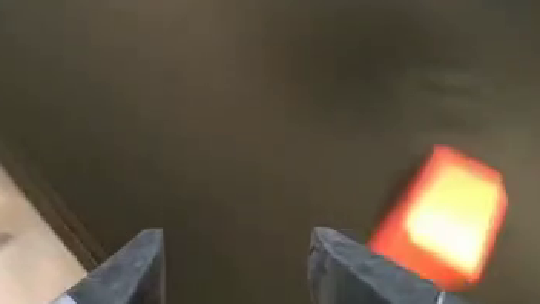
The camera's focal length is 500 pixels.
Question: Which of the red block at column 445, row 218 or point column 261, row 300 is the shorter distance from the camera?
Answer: the red block at column 445, row 218

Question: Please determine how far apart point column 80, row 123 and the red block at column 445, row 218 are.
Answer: 18.3 cm

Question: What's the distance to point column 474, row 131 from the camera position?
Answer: 22.6 cm

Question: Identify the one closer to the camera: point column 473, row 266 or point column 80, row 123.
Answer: point column 473, row 266

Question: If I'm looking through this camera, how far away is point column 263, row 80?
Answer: 23.5 cm

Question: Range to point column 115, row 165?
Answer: 26.3 cm

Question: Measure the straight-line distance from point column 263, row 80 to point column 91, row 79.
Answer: 9.0 cm

